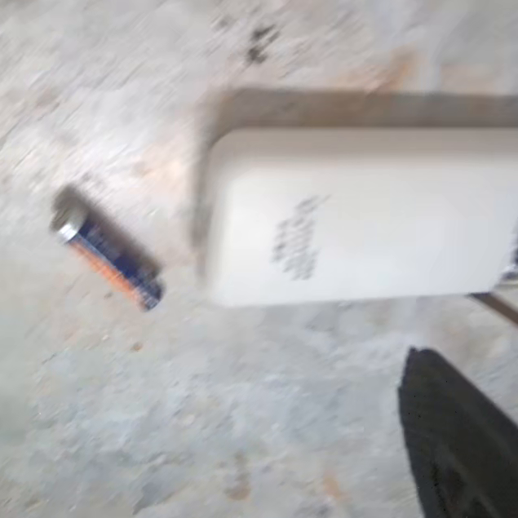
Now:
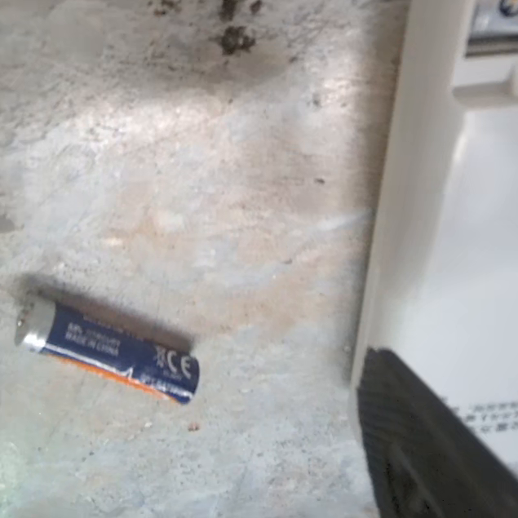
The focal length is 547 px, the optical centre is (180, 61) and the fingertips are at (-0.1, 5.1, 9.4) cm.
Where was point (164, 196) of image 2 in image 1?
[180, 148]
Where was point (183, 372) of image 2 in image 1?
[153, 287]
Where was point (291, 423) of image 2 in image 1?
[206, 358]
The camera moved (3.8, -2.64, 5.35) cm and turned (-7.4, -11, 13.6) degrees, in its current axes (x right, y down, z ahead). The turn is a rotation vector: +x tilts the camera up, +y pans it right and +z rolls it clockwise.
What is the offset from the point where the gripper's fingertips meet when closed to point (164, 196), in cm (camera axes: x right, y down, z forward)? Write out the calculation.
In image 1: (180, 148)
Lens distortion: small
Corrected for the turn = (180, 148) rotated by (7.4, 11, -13.6) degrees = (297, 63)
Shift in x = 297 - 164 = 133 px
Pixels from centre = 297 - 180 = 117 px
Depth = (focal length * move right - pixels from centre * move ahead) / shift = (547 * 3.8 - 117 * 5.35) / 133 = (2078.6 - 625.95) / 133 = 1452.65 / 133 = 10.9 cm
Right of the camera ~ -0.3 cm
Down from the camera ~ 2.5 cm
From the fingertips = (right, down, depth) - fingertips = (-0.3, 2.5, 10.9) - (-0.1, 5.1, 9.4) = (-0.2, -2.6, 1.5) cm
Would closing now pinch that exact spot? no
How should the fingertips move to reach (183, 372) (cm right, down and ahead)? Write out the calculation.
In image 1: (153, 287)
Lens distortion: small
Corrected for the turn = (153, 287) rotated by (7.4, 11, -13.6) degrees = (301, 199)
Shift in y = 199 - 372 = -173 px
Pixels from centre = 199 - 61 = 138 px
Depth = (focal length * move down - pixels from centre * move ahead) / shift = (547 * (-2.64) - 138 * 5.35) / (-173) = (-1444.08 - 738.3) / (-173) = -2182.38 / (-173) = 12.6 cm
Right of the camera ~ 0.1 cm
Down from the camera ~ 6.7 cm
From the fingertips = (right, down, depth) - fingertips = (0.1, 6.7, 12.6) - (-0.1, 5.1, 9.4) = (0.2, 1.6, 3.2) cm
Would closing now pinch that exact spot? no
